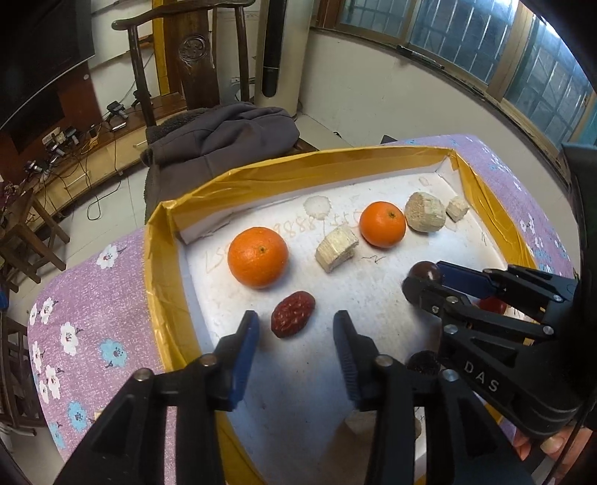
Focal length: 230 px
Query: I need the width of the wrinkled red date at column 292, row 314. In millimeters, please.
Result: 19 mm
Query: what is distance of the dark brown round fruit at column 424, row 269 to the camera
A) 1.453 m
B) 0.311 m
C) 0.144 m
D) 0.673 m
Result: C) 0.144 m
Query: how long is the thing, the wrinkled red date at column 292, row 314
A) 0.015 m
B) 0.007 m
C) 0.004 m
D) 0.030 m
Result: D) 0.030 m
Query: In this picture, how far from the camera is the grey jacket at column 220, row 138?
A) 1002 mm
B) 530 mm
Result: B) 530 mm
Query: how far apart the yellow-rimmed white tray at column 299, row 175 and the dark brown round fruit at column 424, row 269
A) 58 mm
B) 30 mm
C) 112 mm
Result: C) 112 mm
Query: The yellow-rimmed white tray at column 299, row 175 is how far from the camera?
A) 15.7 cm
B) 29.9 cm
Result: A) 15.7 cm
